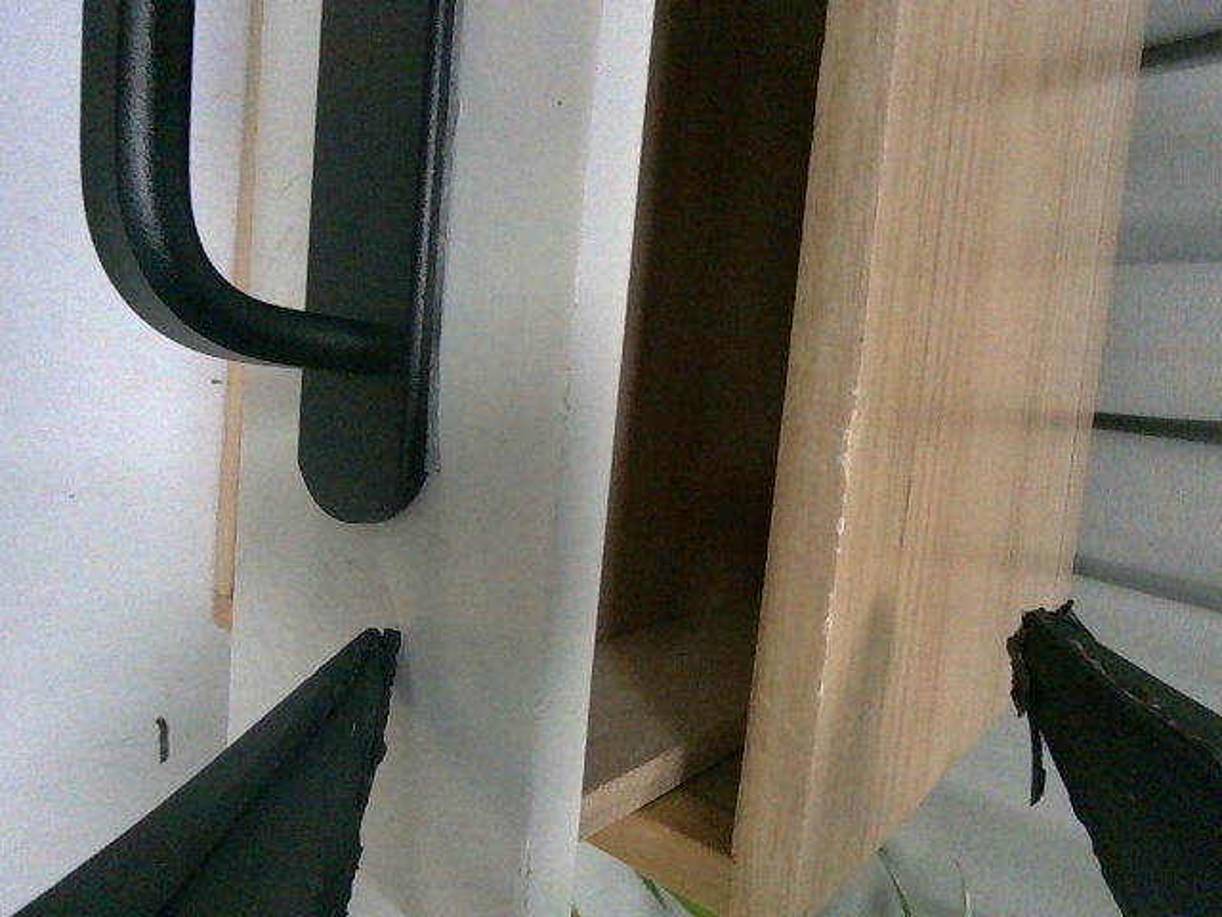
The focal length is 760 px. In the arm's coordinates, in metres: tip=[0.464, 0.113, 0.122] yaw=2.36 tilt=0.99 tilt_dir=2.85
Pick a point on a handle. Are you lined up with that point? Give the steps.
Handle: pixel (138, 39)
Going straight down, the gripper lands at: (82, 485)
Error right in the image ≈ -0.051 m (measured in the arm's xy plane; from this camera angle, the point appears right of the landing spot)
Error up in the image ≈ 0.064 m
Image right, in the arm's axes = (cos(yaw), sin(yaw)) = (cos(2.36), sin(2.36)) = (-0.710, 0.704)
Image up, in the arm's axes = (-sin(yaw), cos(yaw)) = (-0.704, -0.710)
Move = error right × image right + error up × image up = -0.051 × (-0.710, 0.704) + 0.064 × (-0.704, -0.710) = (-0.009, -0.081) m
New position = tip + move = (0.464, 0.113) + (-0.009, -0.081) = (0.455, 0.032) m
Distance to move = √((-0.009)² + (-0.081)²) = 0.081 m
Lined up (within 0.02 m)? 0.081 ≥ 0.02, so no
